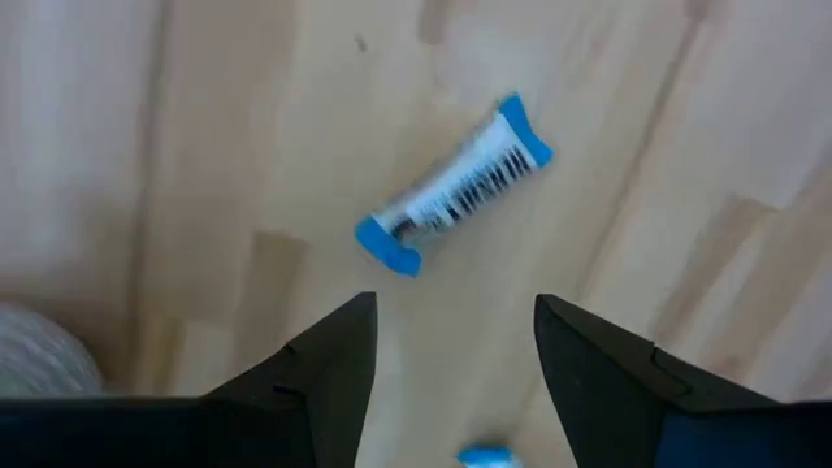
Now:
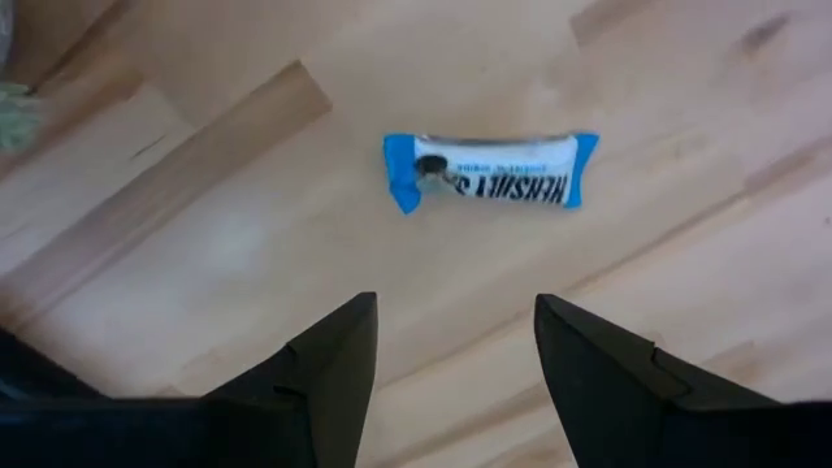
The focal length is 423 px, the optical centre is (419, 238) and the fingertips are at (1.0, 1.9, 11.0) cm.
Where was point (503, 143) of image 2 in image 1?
[448, 161]
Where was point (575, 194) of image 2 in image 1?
[540, 150]
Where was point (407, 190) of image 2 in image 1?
[401, 258]
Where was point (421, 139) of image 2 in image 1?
[380, 213]
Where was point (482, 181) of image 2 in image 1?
[450, 208]
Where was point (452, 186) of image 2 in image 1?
[431, 230]
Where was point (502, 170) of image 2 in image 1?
[457, 188]
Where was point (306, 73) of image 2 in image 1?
[269, 235]
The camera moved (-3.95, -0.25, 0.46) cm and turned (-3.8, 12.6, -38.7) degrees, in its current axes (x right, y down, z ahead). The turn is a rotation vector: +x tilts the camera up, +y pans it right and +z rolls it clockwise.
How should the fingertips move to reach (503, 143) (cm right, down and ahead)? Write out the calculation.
Same point in image 1: (448, 161)
Lens distortion: small
Without the rotation = (448, 161) rotated by (3.8, -12.6, 38.7) degrees = (413, 139)
Parallax in x = 413 - 503 = -90 px
Pixels from centre = 413 - 419 = -6 px
Depth = (focal length × move right - pixels from centre × move ahead) / parallax = (423 × (-3.95) - (-6) × 0.46) / (-90) = (-1670.85 - (-2.76)) / (-90) = -1668.09 / (-90) = 18.5 cm
Right of the camera = (x - centre x) × depth / focal length = (503 - 419) × 18.5 / 423 = 3.7 cm
Down from the camera = (y - centre y) × depth / focal length = (143 - 238) × 18.5 / 423 = -4.2 cm
From the fingertips = (right, down, depth) - fingertips = (3.7, -4.2, 18.5) - (1.0, 1.9, 11.0) = (2.7, -6.1, 7.5) cm
Between the fingers? no
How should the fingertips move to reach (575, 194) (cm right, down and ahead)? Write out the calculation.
Same point in image 1: (540, 150)
Lens distortion: small
Without the rotation = (540, 150) rotated by (3.8, -12.6, 38.7) degrees = (487, 190)
Parallax in x = 487 - 575 = -88 px
Pixels from centre = 487 - 419 = 68 px
Depth = (focal length × move right - pixels from centre × move ahead) / parallax = (423 × (-3.95) - 68 × 0.46) / (-88) = (-1670.85 - 31.28) / (-88) = -1702.13 / (-88) = 19.3 cm
Right of the camera = (x - centre x) × depth / focal length = (575 - 419) × 19.3 / 423 = 7.1 cm
Down from the camera = (y - centre y) × depth / focal length = (194 - 238) × 19.3 / 423 = -2.0 cm
From the fingertips = (right, down, depth) - fingertips = (7.1, -2.0, 19.3) - (1.0, 1.9, 11.0) = (6.1, -3.9, 8.3) cm
Between the fingers? no
